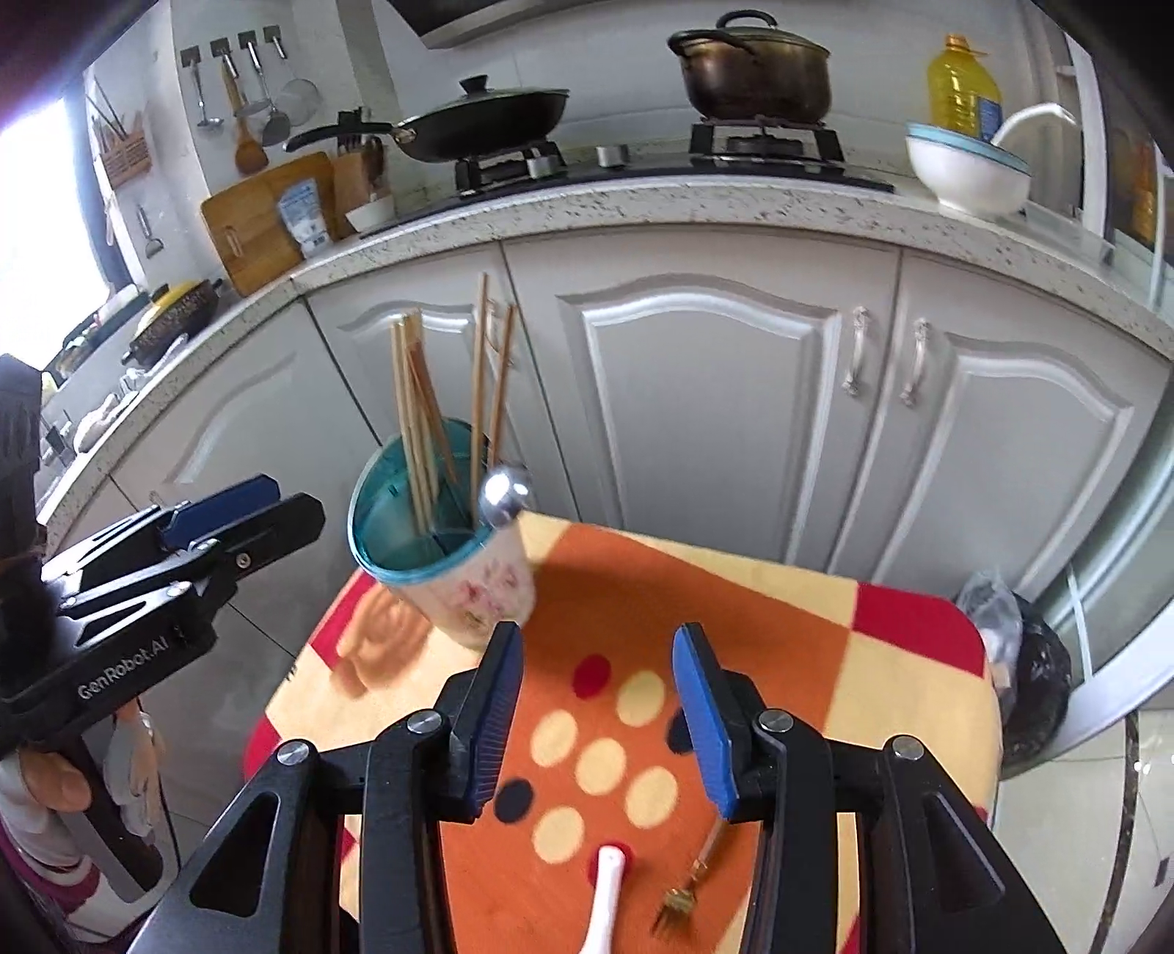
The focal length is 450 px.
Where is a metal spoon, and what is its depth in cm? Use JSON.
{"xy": [507, 492], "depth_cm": 25.4}
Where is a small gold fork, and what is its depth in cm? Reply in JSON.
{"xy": [679, 902], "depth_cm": 19.5}
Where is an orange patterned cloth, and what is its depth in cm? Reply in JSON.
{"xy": [870, 664], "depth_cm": 27.2}
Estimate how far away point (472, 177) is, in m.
0.57
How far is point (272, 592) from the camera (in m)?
0.69
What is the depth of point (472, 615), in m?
0.30
